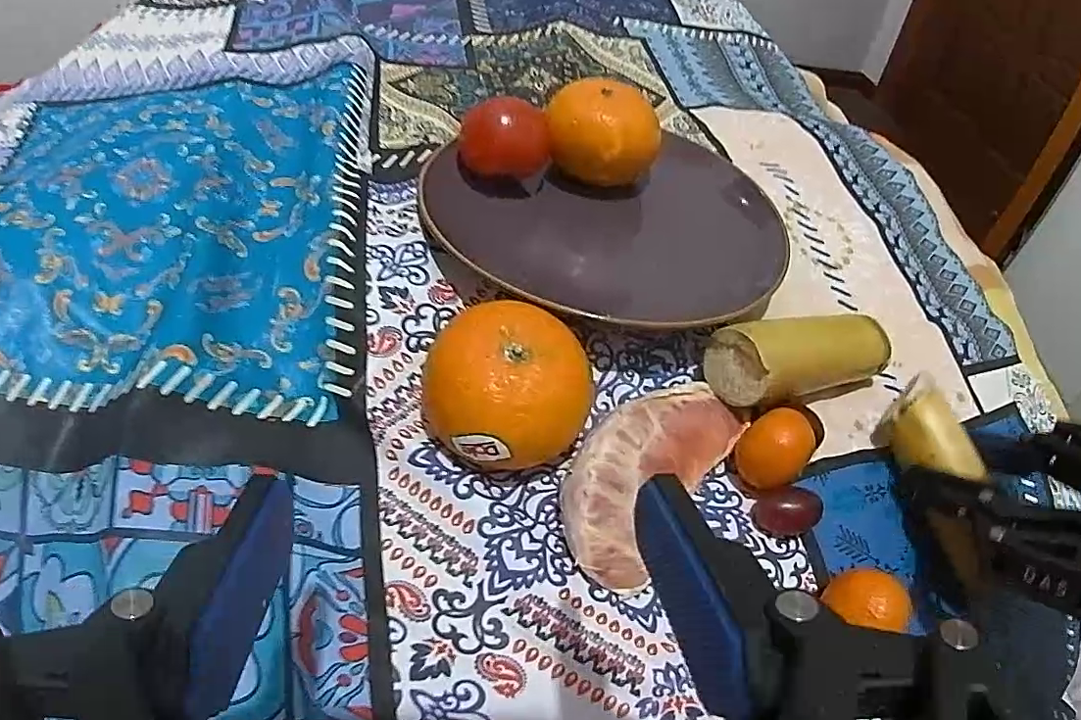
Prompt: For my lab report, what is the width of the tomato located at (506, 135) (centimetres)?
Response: about 4.8 centimetres

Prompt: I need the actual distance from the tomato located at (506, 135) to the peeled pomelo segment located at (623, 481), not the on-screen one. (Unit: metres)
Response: about 0.182 metres

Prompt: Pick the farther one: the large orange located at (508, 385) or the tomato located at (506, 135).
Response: the tomato

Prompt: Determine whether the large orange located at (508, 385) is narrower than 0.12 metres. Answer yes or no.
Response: yes

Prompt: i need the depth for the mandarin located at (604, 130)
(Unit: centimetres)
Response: about 29.4 centimetres

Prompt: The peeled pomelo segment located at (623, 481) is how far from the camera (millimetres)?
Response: about 196 millimetres

